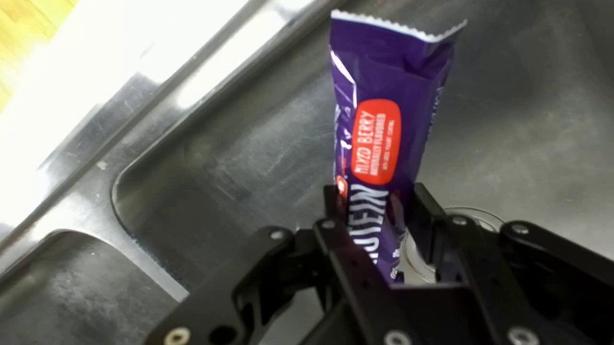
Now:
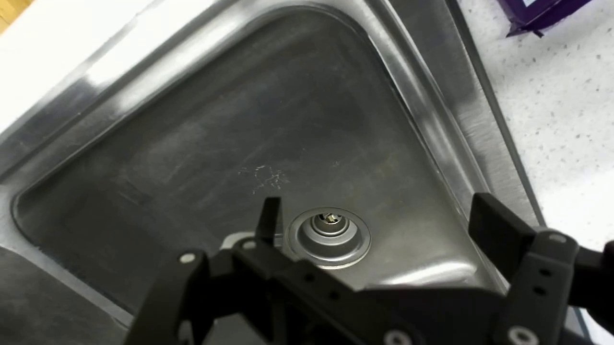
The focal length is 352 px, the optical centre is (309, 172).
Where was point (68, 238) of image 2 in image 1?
[165, 233]
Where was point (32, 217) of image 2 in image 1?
[130, 203]
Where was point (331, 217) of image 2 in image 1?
hidden
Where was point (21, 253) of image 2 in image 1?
[117, 247]
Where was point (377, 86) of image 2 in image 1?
[562, 29]
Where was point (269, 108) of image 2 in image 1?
hidden
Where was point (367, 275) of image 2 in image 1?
hidden
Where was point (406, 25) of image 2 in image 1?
out of view
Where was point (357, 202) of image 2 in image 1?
[502, 201]
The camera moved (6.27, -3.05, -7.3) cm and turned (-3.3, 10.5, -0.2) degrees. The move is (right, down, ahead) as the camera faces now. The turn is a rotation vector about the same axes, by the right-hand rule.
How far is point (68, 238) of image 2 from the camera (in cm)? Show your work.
Match in image 1: (165, 233)
Lens distortion: small
Without the rotation = (165, 233) rotated by (3.3, -10.5, 0.2) degrees = (84, 217)
Parallax in y = 217 − 238 = -21 px
Pixels from centre = 217 − 172 = 45 px
Depth = (focal length × move down − pixels from centre × move ahead) / parallax = (352 × (-3.05) − 45 × (-7.3)) / (-21) = (-1073.6 − (-328.5)) / (-21) = -745.1 / (-21) = 35.5 cm
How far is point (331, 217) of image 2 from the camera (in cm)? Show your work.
Match in image 1: hidden, so can't triangulate
Depth ≈ 48.1 cm
